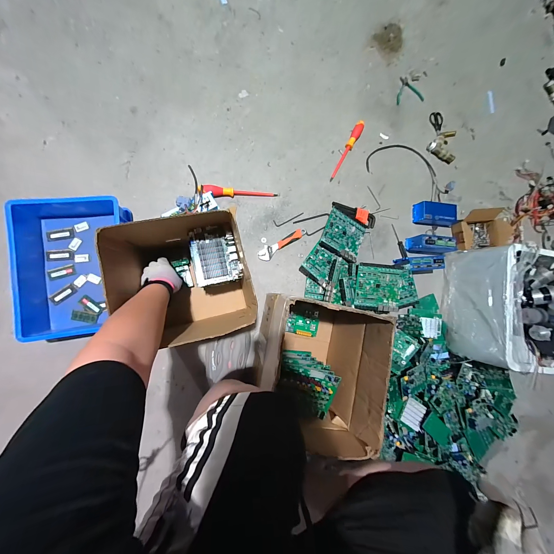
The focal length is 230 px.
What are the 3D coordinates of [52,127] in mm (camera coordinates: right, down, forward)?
(-664, -443, 690)

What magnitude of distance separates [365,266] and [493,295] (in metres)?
0.405

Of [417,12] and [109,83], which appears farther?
[417,12]

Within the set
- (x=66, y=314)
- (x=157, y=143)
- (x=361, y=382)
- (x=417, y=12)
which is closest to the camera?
(x=361, y=382)

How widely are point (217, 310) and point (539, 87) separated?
5.062 ft

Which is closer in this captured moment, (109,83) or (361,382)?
(361,382)

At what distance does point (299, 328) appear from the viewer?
0.743 m

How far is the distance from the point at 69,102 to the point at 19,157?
8.53 inches

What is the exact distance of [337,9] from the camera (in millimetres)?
860

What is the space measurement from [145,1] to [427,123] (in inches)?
41.89

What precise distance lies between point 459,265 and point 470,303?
0.470 feet

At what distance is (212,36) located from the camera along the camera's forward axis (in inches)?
31.32

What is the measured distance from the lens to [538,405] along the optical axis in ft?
3.031

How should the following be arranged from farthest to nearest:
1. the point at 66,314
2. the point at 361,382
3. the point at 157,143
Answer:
the point at 157,143 > the point at 66,314 > the point at 361,382

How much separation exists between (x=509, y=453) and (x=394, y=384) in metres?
0.614

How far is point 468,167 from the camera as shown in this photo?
0.908m

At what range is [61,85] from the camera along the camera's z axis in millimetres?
699

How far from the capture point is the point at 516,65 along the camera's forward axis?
0.950 m

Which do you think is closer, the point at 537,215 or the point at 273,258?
the point at 273,258

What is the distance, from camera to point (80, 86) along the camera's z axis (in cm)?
70.9

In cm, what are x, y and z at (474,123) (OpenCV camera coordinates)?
(79.7, -61.7, 94.0)

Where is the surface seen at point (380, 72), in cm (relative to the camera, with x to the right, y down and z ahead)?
(39.0, -76.8, 87.6)

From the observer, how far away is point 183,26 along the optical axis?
779mm
